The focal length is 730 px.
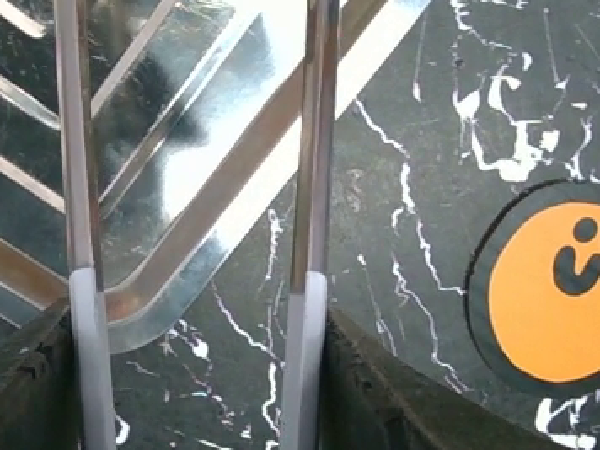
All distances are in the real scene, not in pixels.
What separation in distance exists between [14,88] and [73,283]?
0.426 ft

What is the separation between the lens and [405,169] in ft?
0.876

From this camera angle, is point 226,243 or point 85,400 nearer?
point 85,400

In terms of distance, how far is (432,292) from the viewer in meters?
0.284

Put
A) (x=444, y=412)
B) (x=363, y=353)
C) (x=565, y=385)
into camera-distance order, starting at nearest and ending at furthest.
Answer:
(x=444, y=412), (x=363, y=353), (x=565, y=385)

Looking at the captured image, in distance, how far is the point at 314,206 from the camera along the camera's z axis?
0.448 feet

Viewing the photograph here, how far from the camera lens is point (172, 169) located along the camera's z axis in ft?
0.818

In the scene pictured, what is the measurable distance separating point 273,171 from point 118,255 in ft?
0.206

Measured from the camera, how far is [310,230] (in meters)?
0.138

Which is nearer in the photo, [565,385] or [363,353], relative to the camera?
[363,353]

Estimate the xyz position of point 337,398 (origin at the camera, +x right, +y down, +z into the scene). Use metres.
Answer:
(0.006, 0.028, 0.118)

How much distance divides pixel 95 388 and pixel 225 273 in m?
0.143

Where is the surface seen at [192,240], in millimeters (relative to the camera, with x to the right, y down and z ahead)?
(-38, 5, 253)

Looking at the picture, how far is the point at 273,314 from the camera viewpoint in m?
0.275

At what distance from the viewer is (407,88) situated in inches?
10.16

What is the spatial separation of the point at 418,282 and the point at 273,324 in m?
0.057

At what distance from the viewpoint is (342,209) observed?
0.876 feet

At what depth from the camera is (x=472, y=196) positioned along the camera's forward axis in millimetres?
275

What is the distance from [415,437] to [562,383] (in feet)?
0.809

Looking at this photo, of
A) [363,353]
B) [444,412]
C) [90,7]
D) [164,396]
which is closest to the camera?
[444,412]

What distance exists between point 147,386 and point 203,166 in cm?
9.0

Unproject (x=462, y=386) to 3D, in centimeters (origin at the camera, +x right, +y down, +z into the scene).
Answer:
(6.4, 6.5, 30.0)

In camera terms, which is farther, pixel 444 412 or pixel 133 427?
pixel 133 427
